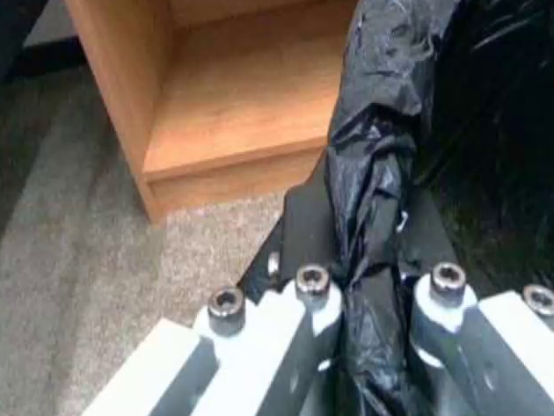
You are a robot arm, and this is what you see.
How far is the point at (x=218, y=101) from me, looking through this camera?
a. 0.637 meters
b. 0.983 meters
a.

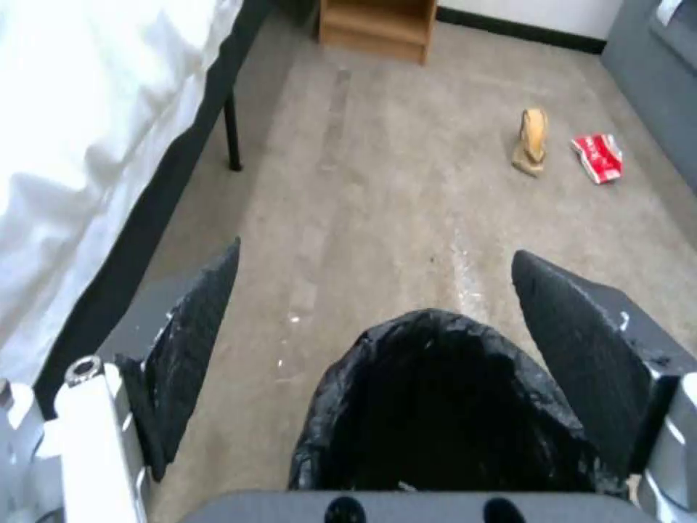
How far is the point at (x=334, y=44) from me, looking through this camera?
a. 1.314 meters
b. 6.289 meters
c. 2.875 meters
a.

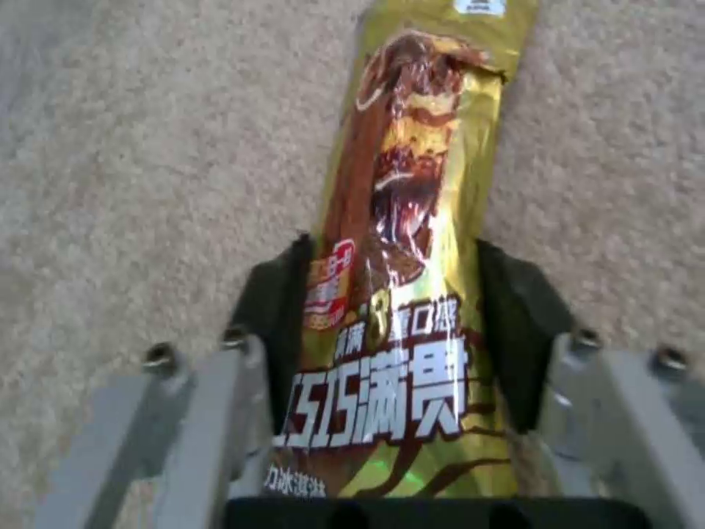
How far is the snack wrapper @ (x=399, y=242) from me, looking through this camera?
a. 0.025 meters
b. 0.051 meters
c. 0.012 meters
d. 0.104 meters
d.

